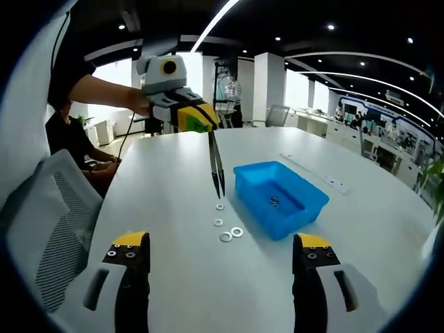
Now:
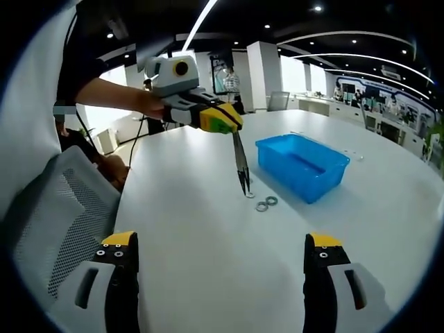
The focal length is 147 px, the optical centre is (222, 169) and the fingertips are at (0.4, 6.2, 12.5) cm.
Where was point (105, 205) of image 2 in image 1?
[88, 208]
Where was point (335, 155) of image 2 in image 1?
[315, 192]
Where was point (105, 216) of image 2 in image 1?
[86, 219]
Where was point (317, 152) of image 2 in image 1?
[298, 185]
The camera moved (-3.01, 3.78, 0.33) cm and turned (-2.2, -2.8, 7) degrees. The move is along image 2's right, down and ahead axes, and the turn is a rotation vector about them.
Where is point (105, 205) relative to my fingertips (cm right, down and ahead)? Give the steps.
Match in image 1: (88, 208)
Lens distortion: too large to triangulate
Depth ≈ 21.7 cm
Right of the camera ≈ -23.3 cm
Down from the camera ≈ 7.1 cm
Offset = (right, down, depth) - fingertips = (-23.3, 7.1, 21.7) - (0.4, 6.2, 12.5) = (-23.7, 0.9, 9.2) cm
Between the fingers? no
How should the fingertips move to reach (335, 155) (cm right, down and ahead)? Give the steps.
Match in image 1: (315, 192)
Lens distortion: too large to triangulate
Depth ≈ 22.3 cm
Right of the camera ≈ 21.9 cm
Down from the camera ≈ -2.8 cm
Offset = (right, down, depth) - fingertips = (21.9, -2.8, 22.3) - (0.4, 6.2, 12.5) = (21.5, -9.0, 9.8) cm
Between the fingers? no
